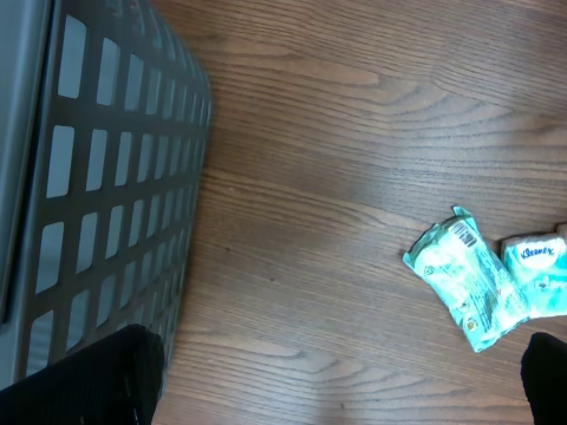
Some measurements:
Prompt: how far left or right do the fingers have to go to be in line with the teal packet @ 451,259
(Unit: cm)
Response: right: 10.5

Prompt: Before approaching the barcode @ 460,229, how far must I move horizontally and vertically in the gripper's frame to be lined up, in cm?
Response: right: 11.2 and down: 9.7

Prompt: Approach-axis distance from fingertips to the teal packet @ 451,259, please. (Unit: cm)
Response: 23.2

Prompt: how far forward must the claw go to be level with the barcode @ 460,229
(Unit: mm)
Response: 242

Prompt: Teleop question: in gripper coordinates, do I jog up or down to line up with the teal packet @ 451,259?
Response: down

